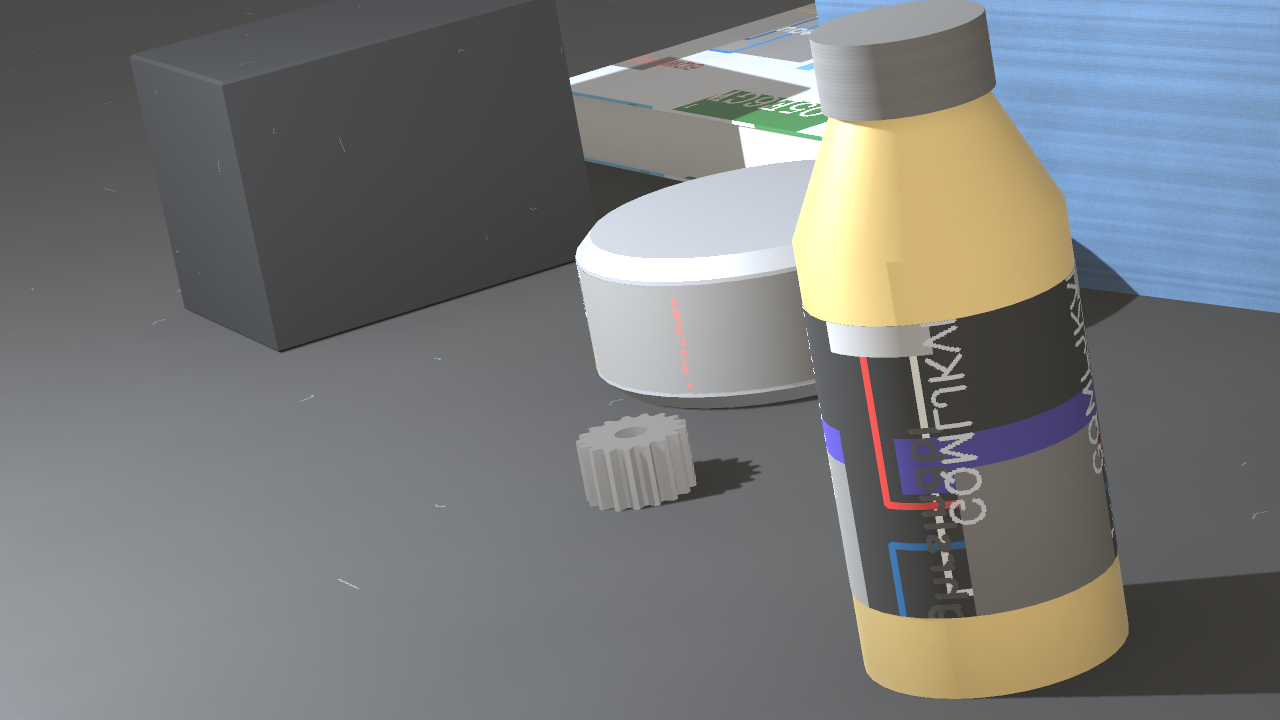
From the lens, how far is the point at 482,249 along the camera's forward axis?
3.088 ft

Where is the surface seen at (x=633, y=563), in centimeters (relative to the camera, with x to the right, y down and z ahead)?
(-0.1, 4.0, 72.5)

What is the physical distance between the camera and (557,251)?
3.121 ft

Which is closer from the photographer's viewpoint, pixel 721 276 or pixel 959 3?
pixel 959 3

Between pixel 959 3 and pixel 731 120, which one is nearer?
pixel 959 3

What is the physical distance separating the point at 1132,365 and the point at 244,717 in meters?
0.220

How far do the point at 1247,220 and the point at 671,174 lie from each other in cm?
25.2

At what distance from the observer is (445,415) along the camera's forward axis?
84.4cm

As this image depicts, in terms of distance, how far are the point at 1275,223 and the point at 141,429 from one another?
0.274 metres

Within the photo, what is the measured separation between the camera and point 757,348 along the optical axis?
2.629ft

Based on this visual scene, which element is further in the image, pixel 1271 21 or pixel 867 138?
pixel 1271 21

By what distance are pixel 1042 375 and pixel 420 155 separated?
340 millimetres

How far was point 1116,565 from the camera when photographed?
640 millimetres

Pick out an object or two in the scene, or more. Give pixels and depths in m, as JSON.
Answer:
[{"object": "bottle", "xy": [952, 368], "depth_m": 0.611}]

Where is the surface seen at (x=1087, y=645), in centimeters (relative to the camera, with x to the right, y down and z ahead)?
(7.7, 4.9, 63.1)

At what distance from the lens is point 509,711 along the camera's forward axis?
66.1 cm

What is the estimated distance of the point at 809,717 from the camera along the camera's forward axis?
2.080 ft

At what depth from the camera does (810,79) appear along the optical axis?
3.335 feet
